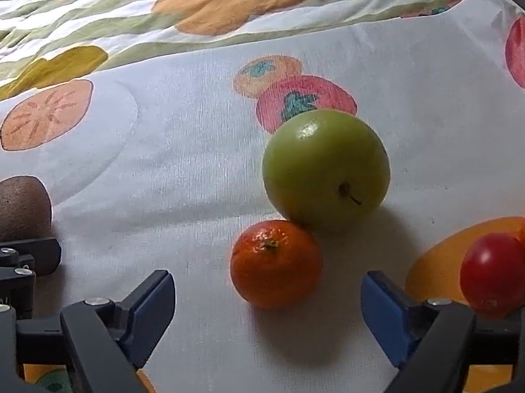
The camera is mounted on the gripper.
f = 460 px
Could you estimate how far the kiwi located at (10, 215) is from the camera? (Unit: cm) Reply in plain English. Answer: The distance between the lens and the kiwi located at (10, 215) is 20 cm.
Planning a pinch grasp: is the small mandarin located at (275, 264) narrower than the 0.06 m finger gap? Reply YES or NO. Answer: YES
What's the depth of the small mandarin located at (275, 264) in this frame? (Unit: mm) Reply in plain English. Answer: The small mandarin located at (275, 264) lies at roughly 170 mm from the camera.
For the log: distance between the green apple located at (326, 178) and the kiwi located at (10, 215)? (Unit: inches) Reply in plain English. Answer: Between the green apple located at (326, 178) and the kiwi located at (10, 215), the distance is 6 in.
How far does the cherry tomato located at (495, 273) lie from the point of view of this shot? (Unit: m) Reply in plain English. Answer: The cherry tomato located at (495, 273) lies at roughly 0.16 m from the camera.
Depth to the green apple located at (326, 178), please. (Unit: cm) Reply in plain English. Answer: The camera sees the green apple located at (326, 178) at a depth of 18 cm.
